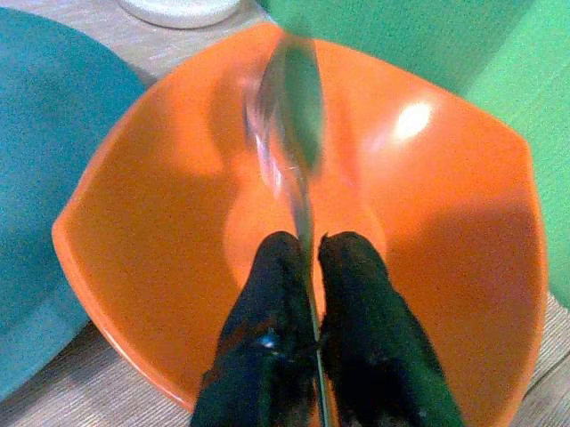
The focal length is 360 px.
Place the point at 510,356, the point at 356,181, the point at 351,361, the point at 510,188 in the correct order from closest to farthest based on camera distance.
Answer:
1. the point at 351,361
2. the point at 510,356
3. the point at 510,188
4. the point at 356,181

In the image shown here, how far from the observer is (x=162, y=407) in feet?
0.482

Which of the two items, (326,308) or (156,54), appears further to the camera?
(156,54)

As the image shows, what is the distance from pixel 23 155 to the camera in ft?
0.603

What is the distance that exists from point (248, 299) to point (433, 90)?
0.520 feet

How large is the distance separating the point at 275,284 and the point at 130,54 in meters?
0.235

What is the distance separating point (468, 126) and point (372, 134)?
0.159ft

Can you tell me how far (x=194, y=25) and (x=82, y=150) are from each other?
12.7 cm

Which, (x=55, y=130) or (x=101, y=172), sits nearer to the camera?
(x=101, y=172)

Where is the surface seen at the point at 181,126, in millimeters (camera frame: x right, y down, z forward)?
(-48, -38, 165)

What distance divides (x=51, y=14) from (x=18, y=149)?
0.429 feet

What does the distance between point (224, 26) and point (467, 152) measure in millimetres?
194

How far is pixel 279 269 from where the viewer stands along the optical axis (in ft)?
0.250

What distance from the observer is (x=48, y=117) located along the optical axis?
19.1 centimetres

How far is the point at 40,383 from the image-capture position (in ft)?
0.472

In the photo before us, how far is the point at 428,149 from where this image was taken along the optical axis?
0.629 feet

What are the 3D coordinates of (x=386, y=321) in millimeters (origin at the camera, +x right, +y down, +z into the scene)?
(18, 20, 65)

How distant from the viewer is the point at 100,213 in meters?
0.129

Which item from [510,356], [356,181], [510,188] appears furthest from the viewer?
[356,181]

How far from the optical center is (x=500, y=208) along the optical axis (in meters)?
0.169

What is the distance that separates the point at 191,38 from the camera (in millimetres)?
257

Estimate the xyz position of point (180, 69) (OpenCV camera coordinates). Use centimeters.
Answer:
(-4.5, -6.0, 15.4)
